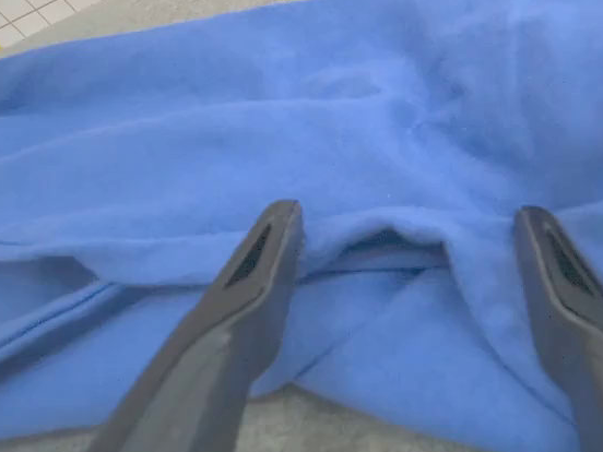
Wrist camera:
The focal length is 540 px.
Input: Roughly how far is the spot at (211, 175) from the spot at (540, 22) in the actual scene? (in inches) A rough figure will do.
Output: 3
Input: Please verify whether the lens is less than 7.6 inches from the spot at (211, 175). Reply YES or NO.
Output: YES
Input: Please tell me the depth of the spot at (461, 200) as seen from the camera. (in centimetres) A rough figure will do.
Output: 11
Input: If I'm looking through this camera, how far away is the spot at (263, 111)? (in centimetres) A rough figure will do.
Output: 14
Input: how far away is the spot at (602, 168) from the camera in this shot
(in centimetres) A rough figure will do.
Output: 9
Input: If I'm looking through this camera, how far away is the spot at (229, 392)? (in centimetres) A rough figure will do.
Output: 8
